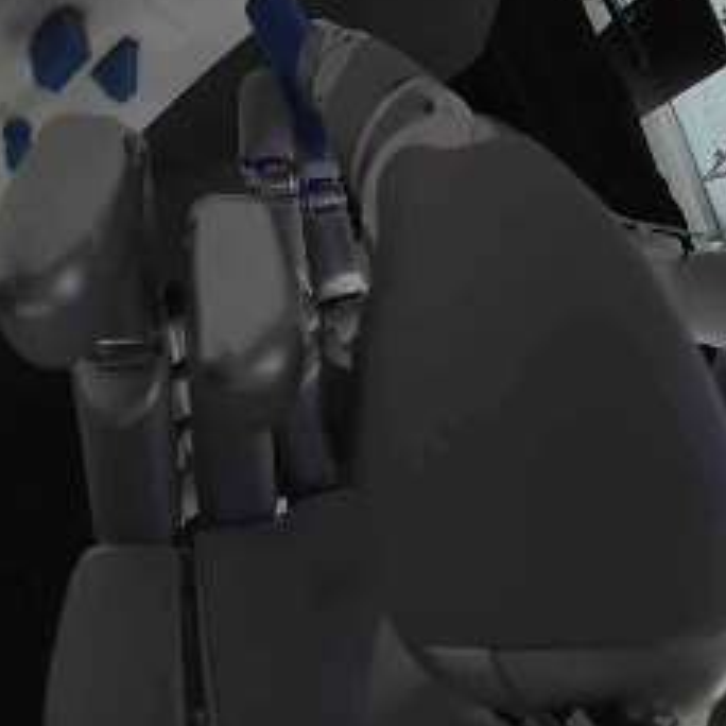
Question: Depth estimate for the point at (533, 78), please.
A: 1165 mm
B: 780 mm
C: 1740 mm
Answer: A

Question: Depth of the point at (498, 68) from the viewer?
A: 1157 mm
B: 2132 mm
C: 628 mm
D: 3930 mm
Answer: A

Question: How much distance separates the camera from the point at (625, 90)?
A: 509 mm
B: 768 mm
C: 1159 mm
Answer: C

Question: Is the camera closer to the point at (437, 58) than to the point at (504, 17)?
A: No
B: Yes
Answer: B

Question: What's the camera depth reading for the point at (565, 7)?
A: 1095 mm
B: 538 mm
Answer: A

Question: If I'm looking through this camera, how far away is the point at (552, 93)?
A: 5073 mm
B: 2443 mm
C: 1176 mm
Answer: C

